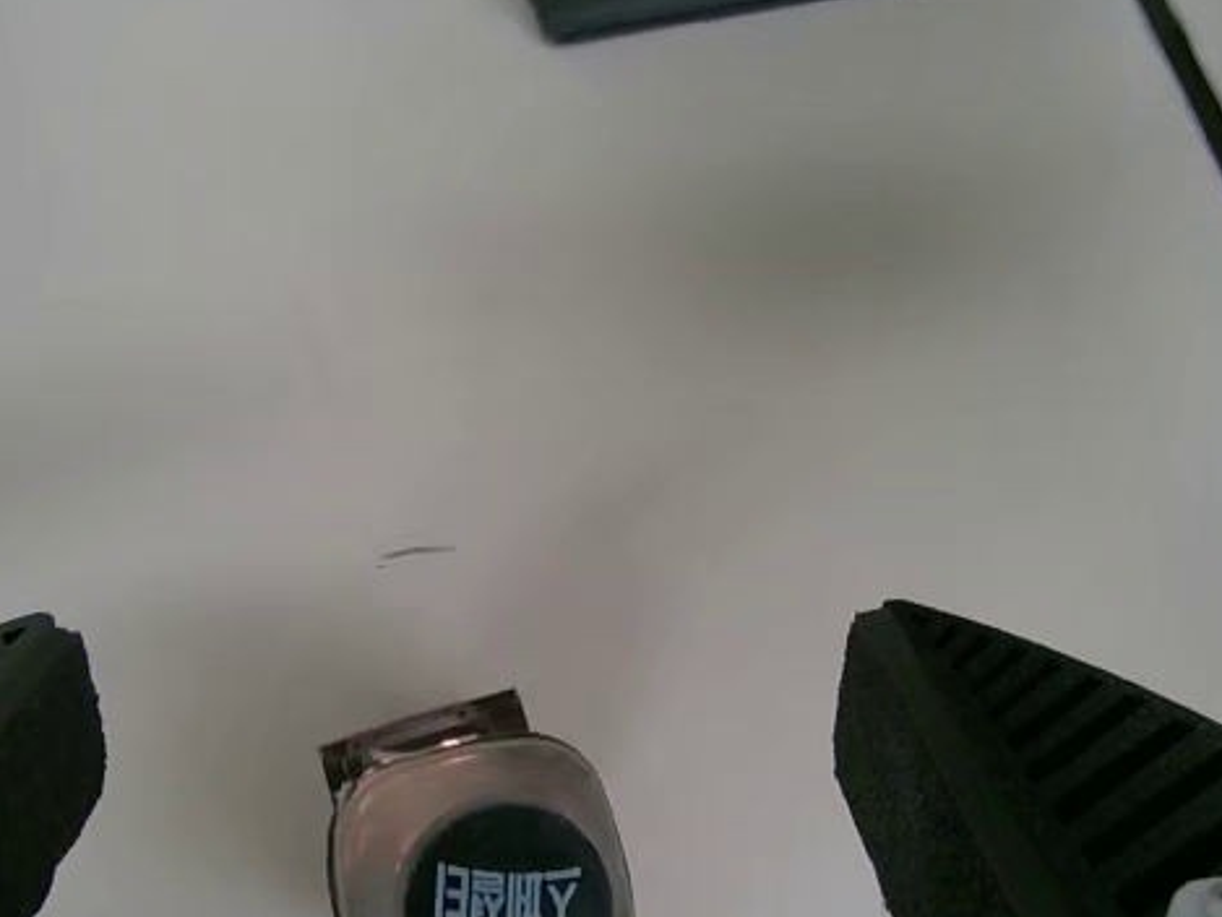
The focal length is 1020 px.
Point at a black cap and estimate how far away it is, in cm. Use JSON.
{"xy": [506, 897], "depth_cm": 17.9}
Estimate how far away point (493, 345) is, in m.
0.380
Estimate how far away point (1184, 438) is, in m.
0.418
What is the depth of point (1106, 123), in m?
0.448
